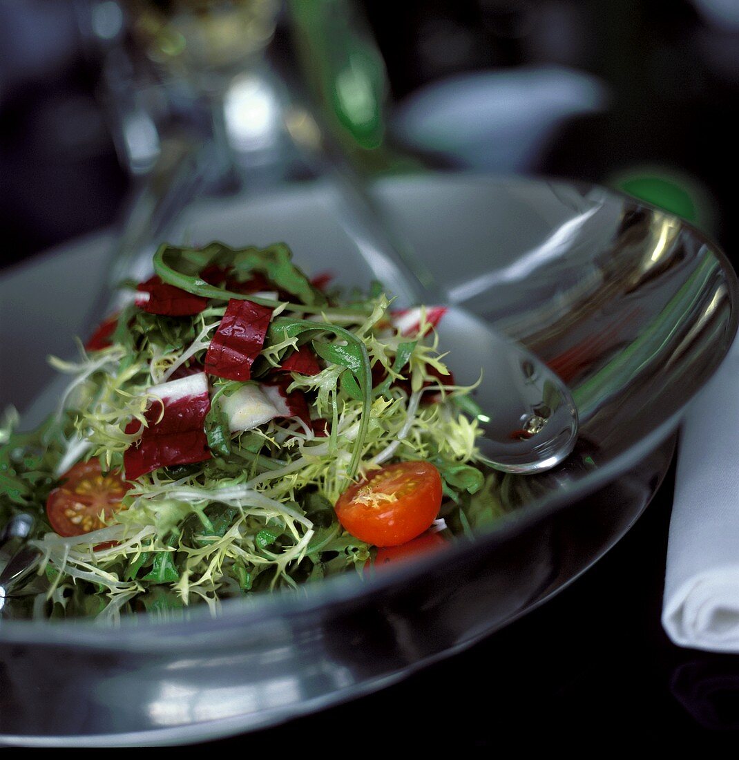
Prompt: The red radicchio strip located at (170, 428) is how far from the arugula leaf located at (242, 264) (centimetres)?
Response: approx 6.6 cm

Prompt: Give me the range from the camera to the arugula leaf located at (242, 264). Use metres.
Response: Roughly 0.392 m.

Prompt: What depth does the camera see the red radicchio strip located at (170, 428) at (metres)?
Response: It's 0.351 m away.

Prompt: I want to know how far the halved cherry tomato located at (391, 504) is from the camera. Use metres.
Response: The halved cherry tomato located at (391, 504) sits about 0.334 m away.

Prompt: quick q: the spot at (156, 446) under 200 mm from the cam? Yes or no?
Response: No

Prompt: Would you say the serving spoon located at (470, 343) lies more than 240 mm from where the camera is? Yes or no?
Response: Yes

